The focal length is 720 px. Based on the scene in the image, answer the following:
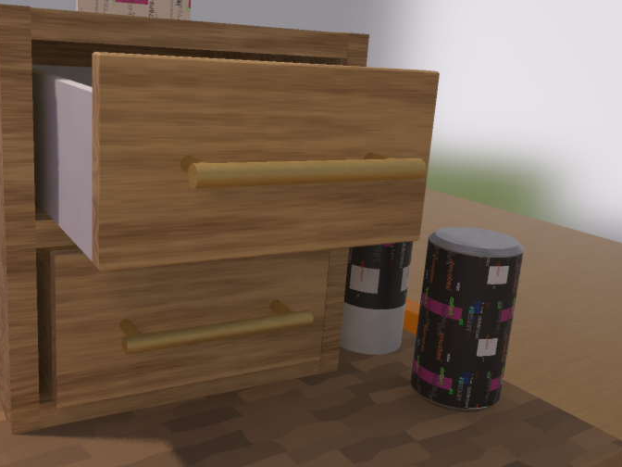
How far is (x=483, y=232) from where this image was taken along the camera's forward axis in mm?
531

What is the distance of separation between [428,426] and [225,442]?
0.461 ft

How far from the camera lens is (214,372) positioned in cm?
49.1

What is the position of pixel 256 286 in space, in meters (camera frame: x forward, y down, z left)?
(0.491, 0.037, 0.037)

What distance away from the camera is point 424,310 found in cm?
51.8

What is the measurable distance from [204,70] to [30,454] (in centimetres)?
25.3

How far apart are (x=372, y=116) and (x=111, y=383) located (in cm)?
23.4

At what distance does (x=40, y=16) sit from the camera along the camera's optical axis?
1.266 feet

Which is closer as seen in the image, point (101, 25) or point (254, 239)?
point (254, 239)

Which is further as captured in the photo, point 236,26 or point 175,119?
point 236,26

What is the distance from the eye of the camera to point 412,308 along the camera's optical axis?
2.748 m

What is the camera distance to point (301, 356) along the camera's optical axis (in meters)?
0.528

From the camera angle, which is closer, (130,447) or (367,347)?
(130,447)

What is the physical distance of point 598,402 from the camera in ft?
8.723

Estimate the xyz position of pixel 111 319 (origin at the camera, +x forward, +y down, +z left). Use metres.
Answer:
(0.441, 0.053, 0.124)

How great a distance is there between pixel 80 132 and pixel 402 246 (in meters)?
0.306

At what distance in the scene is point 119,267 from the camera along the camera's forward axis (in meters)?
0.336
